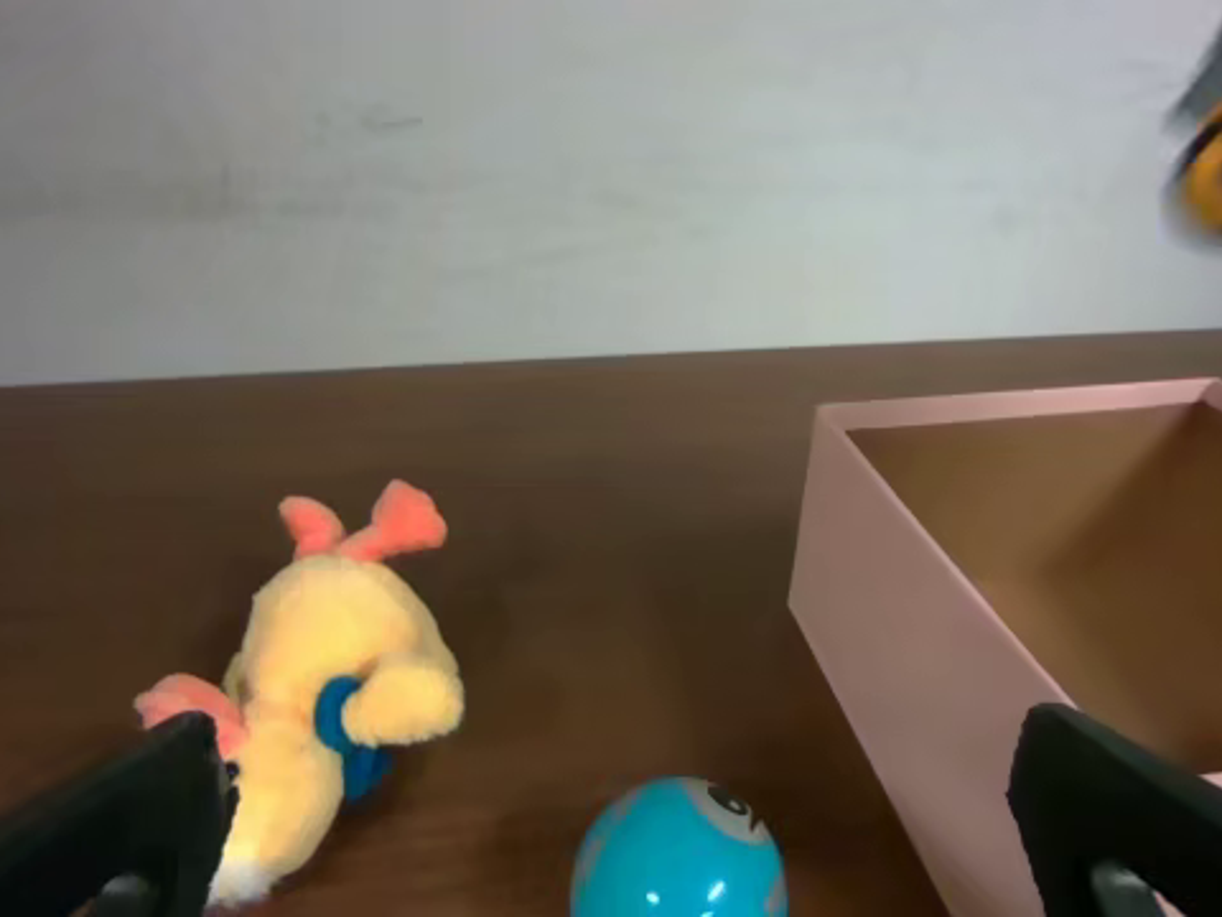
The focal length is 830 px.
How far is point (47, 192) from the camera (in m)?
0.525
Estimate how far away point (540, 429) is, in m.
0.531
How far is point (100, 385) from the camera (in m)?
0.579
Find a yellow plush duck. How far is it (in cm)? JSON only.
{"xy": [339, 678], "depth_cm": 26.7}
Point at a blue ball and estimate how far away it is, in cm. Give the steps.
Pixel: (681, 854)
Opposite edges: (584, 846), (775, 846)
Apparent size = 775 - 584 = 191 px
Real size ≈ 5.1 cm
Distance from the camera = focal length × real size / apparent size = 830 × 5.1 / 191 = 22.2 cm
